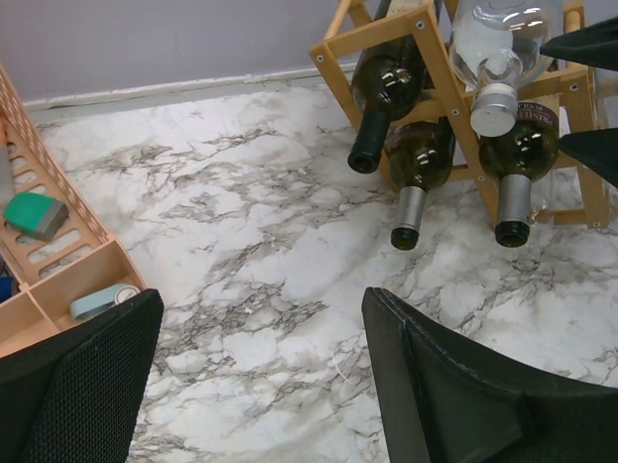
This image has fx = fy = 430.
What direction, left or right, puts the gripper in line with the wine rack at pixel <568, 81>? Right.
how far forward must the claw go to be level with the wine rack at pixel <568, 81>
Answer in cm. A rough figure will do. Approx. 27 cm.
